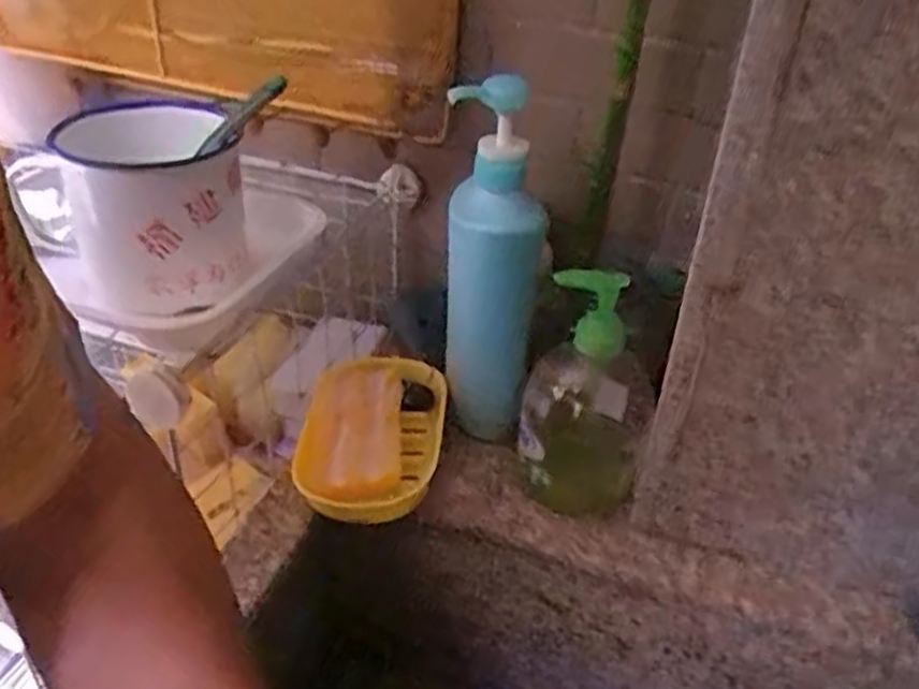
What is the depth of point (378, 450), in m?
0.539
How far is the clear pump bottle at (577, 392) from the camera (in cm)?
52.2
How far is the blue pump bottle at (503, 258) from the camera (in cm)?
54.6
